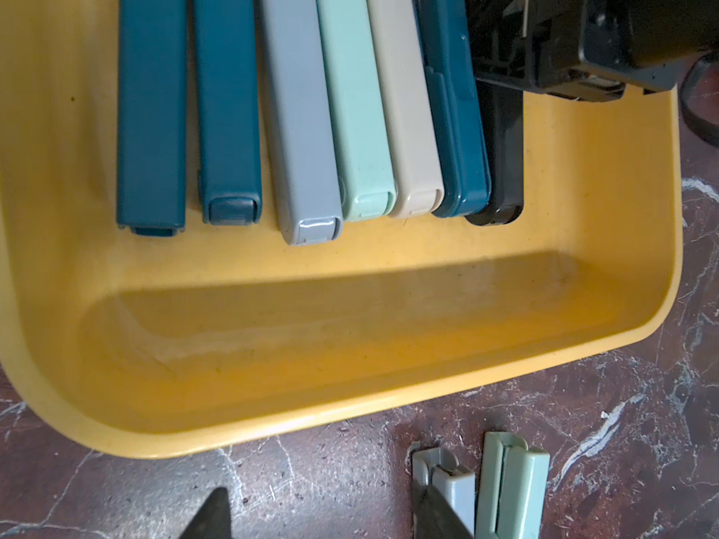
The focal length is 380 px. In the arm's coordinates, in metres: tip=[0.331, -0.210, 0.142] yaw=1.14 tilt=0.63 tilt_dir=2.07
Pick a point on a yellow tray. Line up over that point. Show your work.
Yellow tray: at (211, 337)
Spot straight below the gripper: (266, 432)
Offset right in the picture ~ -0.011 m
Offset up in the picture ~ 0.027 m
Picture right, in the arm's axes = (cos(yaw), sin(yaw)) = (cos(1.14), sin(1.14)) = (0.418, 0.909)
Picture up, in the arm's axes = (-sin(yaw), cos(yaw)) = (-0.909, 0.418)
Move = offset right * picture right + offset up * picture up = -0.011 * (0.418, 0.909) + 0.027 * (-0.909, 0.418) = (-0.029, 0.001) m
Target = tip + move = (0.331, -0.210) + (-0.029, 0.001) = (0.302, -0.209) m
Distance to move = sqrt((-0.029)**2 + 0.001**2) = 0.029 m
Lined up before the move (within 0.02 m)? 0.029 >= 0.02, so no
